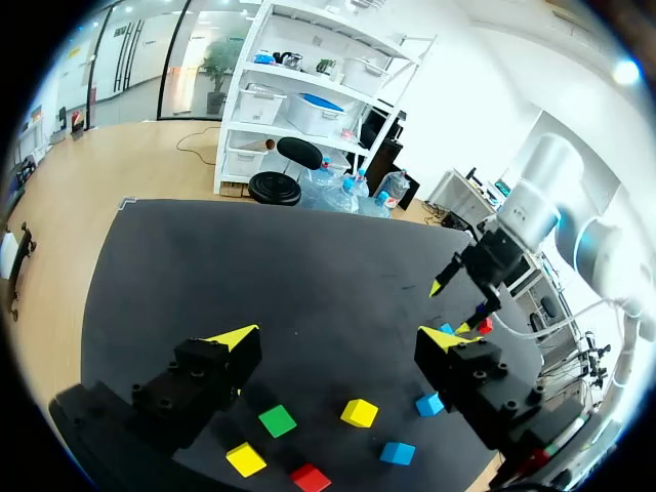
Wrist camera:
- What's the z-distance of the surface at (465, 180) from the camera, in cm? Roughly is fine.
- About 224 centimetres
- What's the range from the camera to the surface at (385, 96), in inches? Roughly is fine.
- About 66 inches
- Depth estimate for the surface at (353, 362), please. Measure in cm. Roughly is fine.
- About 28 centimetres
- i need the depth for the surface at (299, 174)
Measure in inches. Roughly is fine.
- About 54 inches
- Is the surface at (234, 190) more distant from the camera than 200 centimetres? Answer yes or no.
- No
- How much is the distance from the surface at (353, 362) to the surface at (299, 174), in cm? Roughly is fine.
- About 131 centimetres
